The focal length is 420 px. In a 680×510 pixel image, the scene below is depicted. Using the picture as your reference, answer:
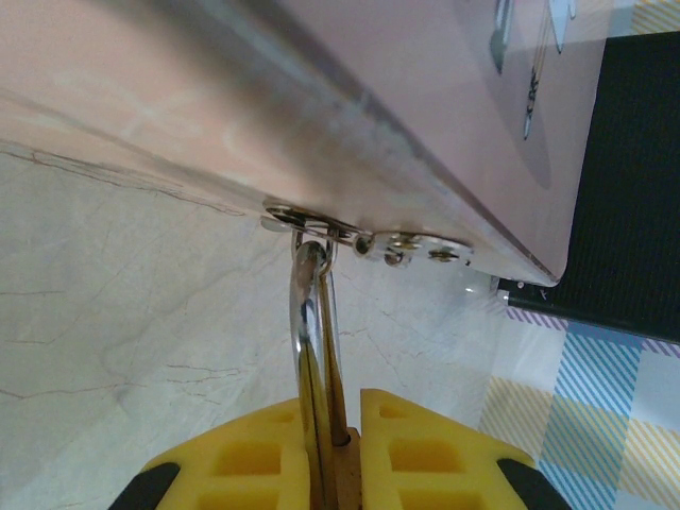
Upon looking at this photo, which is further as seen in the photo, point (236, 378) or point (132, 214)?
point (236, 378)

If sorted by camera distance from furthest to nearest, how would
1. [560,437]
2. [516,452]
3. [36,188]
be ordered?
1. [560,437]
2. [36,188]
3. [516,452]

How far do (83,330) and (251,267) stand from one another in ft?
0.18

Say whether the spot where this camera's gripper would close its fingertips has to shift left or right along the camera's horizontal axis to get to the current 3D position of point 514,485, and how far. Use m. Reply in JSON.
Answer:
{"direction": "right", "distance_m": 0.024}

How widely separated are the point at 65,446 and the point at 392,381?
199mm

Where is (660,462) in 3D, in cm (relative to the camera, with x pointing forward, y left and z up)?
(49.9, -39.4, -24.9)

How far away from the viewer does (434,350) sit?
33.0cm

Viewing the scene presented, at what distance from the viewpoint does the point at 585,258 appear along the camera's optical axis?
16.03 inches

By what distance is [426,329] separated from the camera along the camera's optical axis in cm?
30.6

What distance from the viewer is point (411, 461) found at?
0.07 m

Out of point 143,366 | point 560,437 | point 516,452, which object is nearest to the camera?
point 516,452

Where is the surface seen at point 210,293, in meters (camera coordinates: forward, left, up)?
(0.129, 0.038, -0.012)

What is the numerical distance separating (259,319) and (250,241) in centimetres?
3.0

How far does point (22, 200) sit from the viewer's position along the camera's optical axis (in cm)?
8.4

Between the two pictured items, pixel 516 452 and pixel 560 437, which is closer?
pixel 516 452

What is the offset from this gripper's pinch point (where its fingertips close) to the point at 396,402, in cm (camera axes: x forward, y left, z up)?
(-1.0, -1.2, 0.6)

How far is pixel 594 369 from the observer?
55.6 cm

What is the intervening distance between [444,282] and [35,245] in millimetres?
277

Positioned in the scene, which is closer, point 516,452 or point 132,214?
point 516,452

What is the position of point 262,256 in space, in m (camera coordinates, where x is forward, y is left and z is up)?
(0.146, 0.025, 0.000)

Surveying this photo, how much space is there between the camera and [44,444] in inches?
3.76

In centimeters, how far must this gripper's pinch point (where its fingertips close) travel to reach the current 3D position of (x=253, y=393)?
7.1

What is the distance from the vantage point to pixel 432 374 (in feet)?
1.11

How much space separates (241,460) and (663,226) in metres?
0.45

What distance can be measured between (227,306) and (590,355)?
1.920 ft

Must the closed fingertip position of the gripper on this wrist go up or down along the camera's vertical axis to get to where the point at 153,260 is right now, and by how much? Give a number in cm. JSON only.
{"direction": "up", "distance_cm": 3.4}

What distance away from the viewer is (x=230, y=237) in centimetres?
13.2
